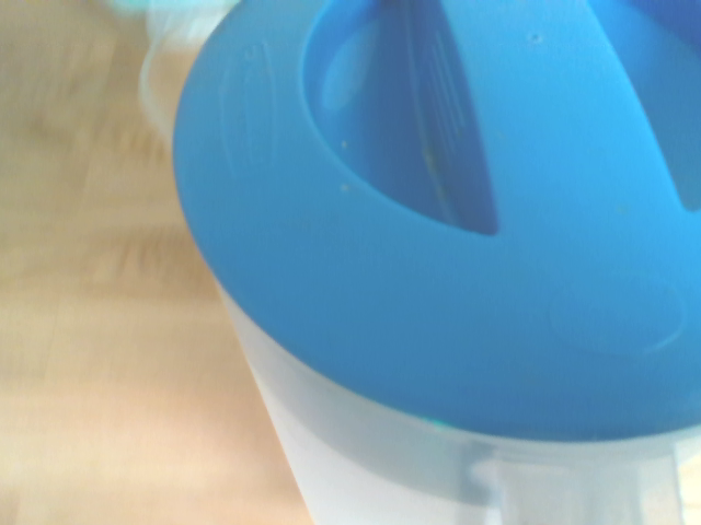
Looking at this photo, is the spot at pixel x=85, y=181 or the spot at pixel x=216, y=479 farther from where the picture was taken? -> the spot at pixel x=85, y=181
From where this photo was taken, how far away is the spot at pixel x=33, y=391? -> ~39.4 centimetres
the depth at the spot at pixel x=107, y=366? -> ~40.1 centimetres
Camera-to-spot at pixel x=9, y=360 range? -> ~40.1 centimetres
What distance is there between the spot at pixel x=107, y=366 and the spot at pixel x=33, y=391? -> ~4.3 centimetres
